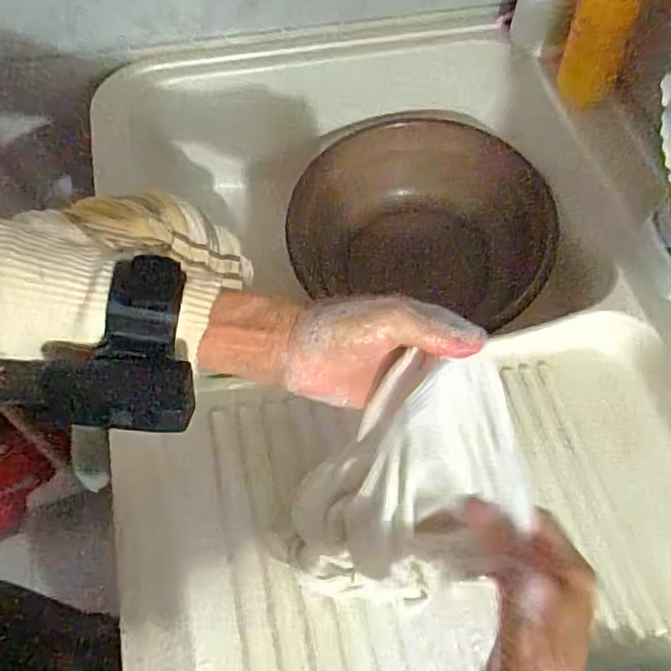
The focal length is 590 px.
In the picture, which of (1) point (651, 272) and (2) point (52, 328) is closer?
(2) point (52, 328)

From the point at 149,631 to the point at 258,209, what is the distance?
550mm

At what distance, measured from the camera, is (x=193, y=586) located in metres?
0.43

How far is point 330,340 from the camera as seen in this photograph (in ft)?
1.06

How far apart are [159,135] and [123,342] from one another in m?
0.51

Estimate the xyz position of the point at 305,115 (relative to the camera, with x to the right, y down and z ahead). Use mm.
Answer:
(-37, -278, 752)

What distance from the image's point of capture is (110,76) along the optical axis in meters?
0.69

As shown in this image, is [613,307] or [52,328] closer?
[52,328]

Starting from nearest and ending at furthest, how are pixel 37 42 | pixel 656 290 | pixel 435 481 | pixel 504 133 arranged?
pixel 435 481 < pixel 656 290 < pixel 37 42 < pixel 504 133

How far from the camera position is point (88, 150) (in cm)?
75.7

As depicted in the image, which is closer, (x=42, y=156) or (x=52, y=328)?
(x=52, y=328)

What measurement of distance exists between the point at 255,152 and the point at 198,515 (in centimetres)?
48.6

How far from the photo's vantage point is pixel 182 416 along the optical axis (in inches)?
12.34

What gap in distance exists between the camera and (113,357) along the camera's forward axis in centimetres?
31.4

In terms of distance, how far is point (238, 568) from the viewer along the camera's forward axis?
438 millimetres

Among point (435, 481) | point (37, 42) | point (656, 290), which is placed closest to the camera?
point (435, 481)

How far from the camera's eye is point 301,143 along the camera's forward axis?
0.77m

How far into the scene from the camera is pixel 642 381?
1.908 feet

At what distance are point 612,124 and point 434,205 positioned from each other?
0.23 meters

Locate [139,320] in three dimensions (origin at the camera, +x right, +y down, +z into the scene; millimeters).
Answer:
(-102, -8, 318)

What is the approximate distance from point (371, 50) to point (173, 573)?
61.9cm

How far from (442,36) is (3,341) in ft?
2.09

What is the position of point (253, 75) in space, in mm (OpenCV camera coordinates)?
(-96, -309, 712)
